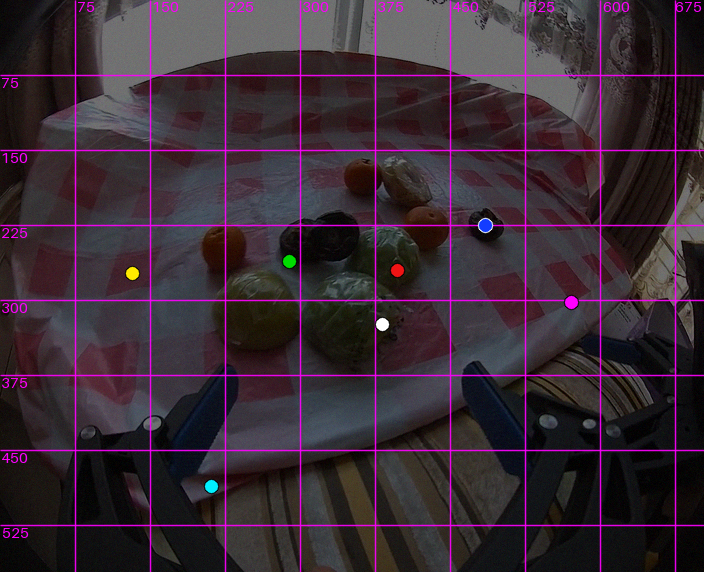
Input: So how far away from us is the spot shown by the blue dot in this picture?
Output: 25.5 centimeters
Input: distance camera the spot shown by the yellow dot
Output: 19.4 centimeters
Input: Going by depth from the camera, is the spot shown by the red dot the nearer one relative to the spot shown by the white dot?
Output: nope
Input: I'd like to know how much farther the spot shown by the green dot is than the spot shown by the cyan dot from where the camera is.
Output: 11.6 centimeters
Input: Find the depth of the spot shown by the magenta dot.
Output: 22.1 centimeters
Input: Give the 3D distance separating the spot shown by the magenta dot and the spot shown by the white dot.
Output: 23.1 centimeters
